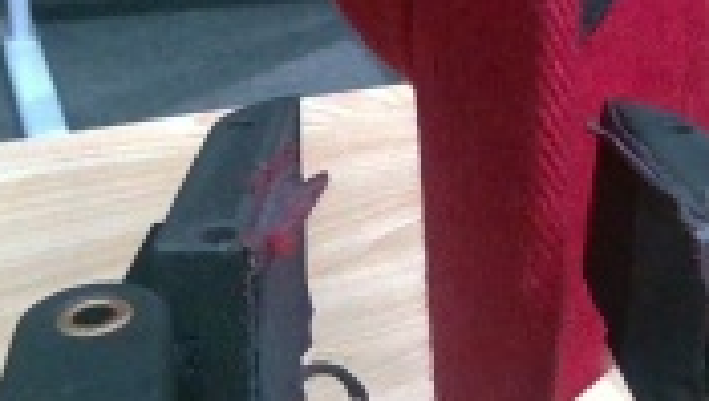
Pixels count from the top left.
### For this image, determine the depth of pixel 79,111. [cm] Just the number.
154.9

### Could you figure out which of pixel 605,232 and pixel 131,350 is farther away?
pixel 605,232

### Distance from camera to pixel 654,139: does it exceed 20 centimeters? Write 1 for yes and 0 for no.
0

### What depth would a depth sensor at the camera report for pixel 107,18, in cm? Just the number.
183.6

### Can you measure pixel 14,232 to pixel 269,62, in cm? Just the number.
140.8

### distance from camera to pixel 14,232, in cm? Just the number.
39.8

